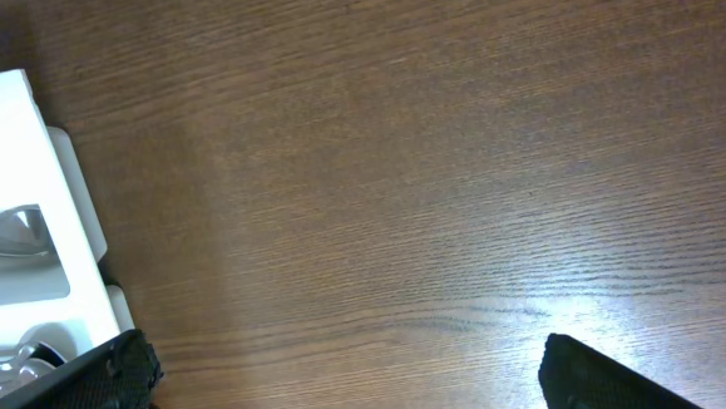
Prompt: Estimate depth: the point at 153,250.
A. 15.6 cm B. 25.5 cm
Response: B

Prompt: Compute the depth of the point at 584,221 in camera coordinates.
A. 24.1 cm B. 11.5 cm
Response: A

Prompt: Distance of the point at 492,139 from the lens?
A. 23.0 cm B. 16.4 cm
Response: A

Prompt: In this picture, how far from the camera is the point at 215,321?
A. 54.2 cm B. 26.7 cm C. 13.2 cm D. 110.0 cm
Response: B

